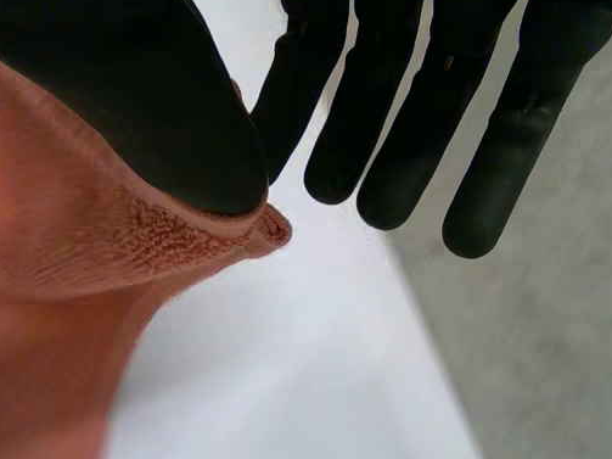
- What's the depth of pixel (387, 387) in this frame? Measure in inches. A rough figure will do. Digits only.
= 22
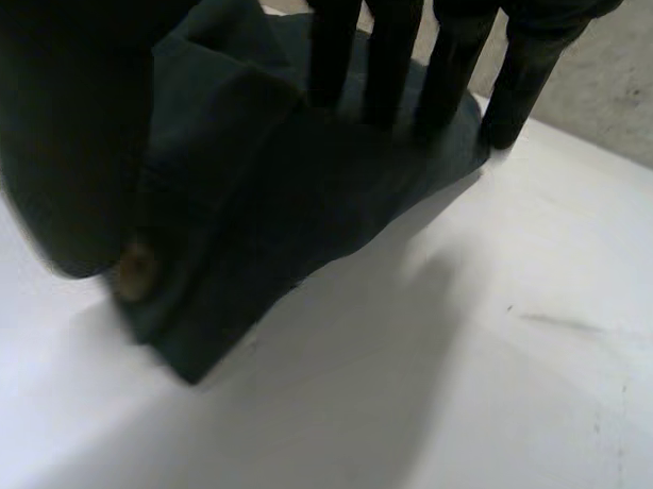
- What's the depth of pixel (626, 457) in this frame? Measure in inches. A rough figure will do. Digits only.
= 5
